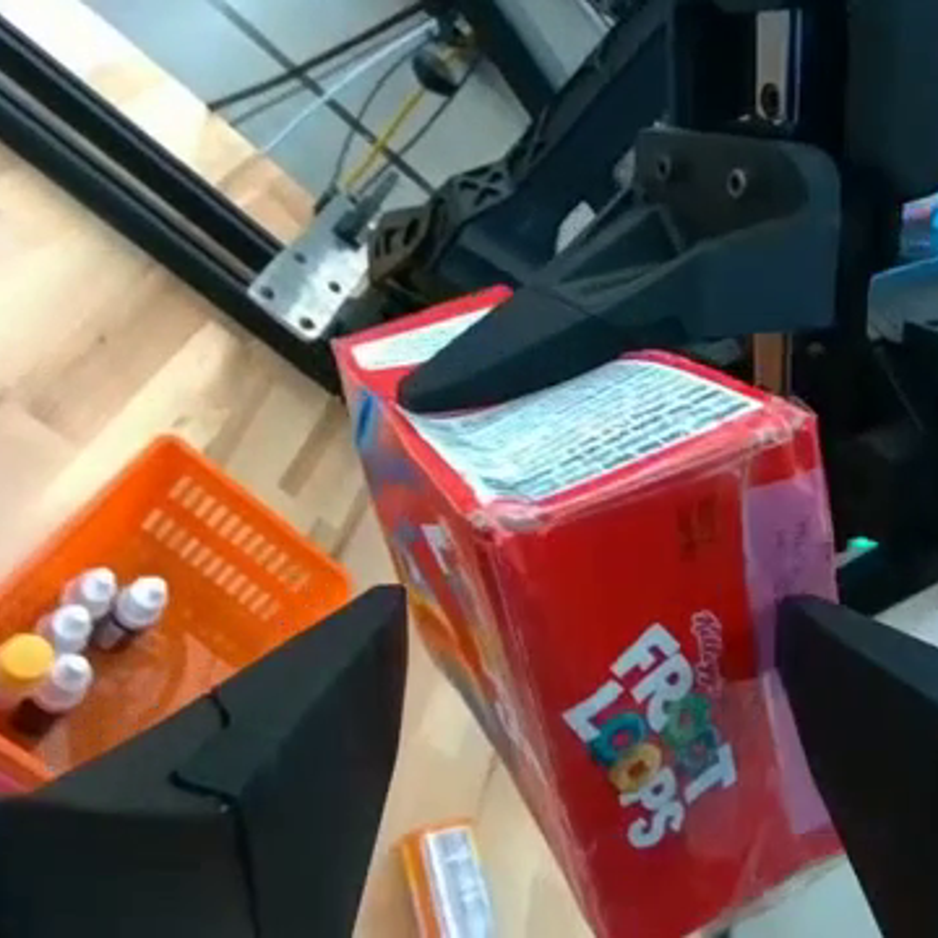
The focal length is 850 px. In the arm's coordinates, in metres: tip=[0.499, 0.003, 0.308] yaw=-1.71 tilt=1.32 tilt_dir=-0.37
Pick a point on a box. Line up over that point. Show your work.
Box: pixel (657, 650)
Going straight down, the gripper lands at: (598, 625)
Error right in the picture ≈ 0.000 m
Error up in the picture ≈ -0.009 m
Picture right, in the arm's axes = (cos(yaw), sin(yaw)) = (cos(-1.71), sin(-1.71)) = (-0.139, -0.990)
Picture up, in the arm's axes = (-sin(yaw), cos(yaw)) = (0.990, -0.139)
Move = error right × picture right + error up × picture up = 0.000 × (-0.139, -0.990) + (-0.009) × (0.990, -0.139) = (-0.009, 0.001) m
Goal = tip + move = (0.499, 0.003) + (-0.009, 0.001) = (0.490, 0.004) m
Length of the move = √((-0.009)² + 0.001²) = 0.009 m
Lined up before moving (within 0.02 m)? 0.009 < 0.02, so yes
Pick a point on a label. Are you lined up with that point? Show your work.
Label: pixel (631, 415)
Going straight down, the gripper lands at: (598, 625)
Error right in the picture ≈ -0.009 m, ignoring height (the point only appears right of the landing spot because of the viewpoint)
Error up in the picture ≈ 0.020 m
Picture right, in the arm's axes = (cos(yaw), sin(yaw)) = (cos(-1.71), sin(-1.71)) = (-0.139, -0.990)
Picture up, in the arm's axes = (-sin(yaw), cos(yaw)) = (0.990, -0.139)
Move = error right × picture right + error up × picture up = -0.009 × (-0.139, -0.990) + 0.020 × (0.990, -0.139) = (0.021, 0.006) m
Goal = tip + move = (0.499, 0.003) + (0.021, 0.006) = (0.520, 0.009) m
Length of the move = √(0.021² + 0.006²) = 0.022 m
Lined up (within 0.02 m)? 0.022 ≥ 0.02, so no
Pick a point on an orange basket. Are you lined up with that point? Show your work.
Orange basket: pixel (222, 566)
Going straight down, the gripper lands at: (598, 625)
Error right in the picture ≈ 0.017 m, ignoring height (the point only appears left of the landing spot because of the viewpoint)
Error up in the picture ≈ 0.212 m
Picture right, in the arm's axes = (cos(yaw), sin(yaw)) = (cos(-1.71), sin(-1.71)) = (-0.139, -0.990)
Picture up, in the arm's axes = (-sin(yaw), cos(yaw)) = (0.990, -0.139)
Move = error right × picture right + error up × picture up = 0.017 × (-0.139, -0.990) + 0.212 × (0.990, -0.139) = (0.208, -0.046) m
Goal = tip + move = (0.499, 0.003) + (0.208, -0.046) = (0.707, -0.043) m
Length of the move = √(0.208² + (-0.046)²) = 0.213 m
Lined up (within 0.02 m)? 0.213 ≥ 0.02, so no
